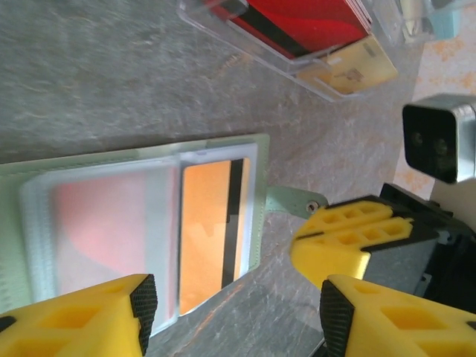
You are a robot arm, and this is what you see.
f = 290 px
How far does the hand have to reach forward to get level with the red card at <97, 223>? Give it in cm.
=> The red card at <97, 223>: 3.2 centimeters.
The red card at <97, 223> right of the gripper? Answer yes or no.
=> no
